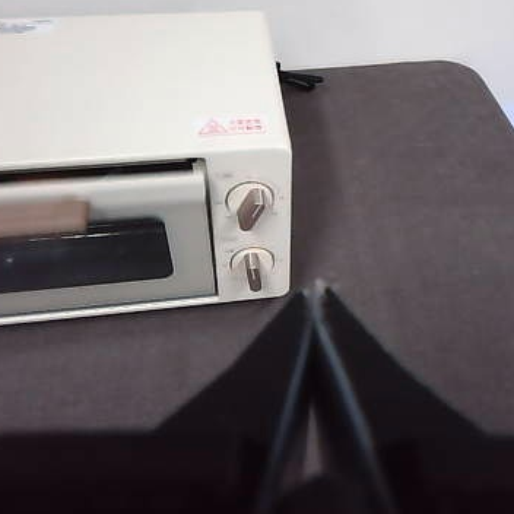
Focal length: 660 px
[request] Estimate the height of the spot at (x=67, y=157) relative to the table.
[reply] 20.4 cm.
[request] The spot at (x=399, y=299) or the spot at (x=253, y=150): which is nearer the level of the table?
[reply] The spot at (x=399, y=299).
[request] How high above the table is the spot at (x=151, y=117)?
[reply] 20.4 cm.
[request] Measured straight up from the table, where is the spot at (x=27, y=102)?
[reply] 20.4 cm.
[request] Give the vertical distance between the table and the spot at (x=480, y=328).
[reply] 0.0 cm.
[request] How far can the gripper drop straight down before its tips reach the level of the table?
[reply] 40.3 cm.
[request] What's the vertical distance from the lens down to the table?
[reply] 51.2 cm.
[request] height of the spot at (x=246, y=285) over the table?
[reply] 4.8 cm.
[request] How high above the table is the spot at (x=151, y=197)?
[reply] 16.4 cm.
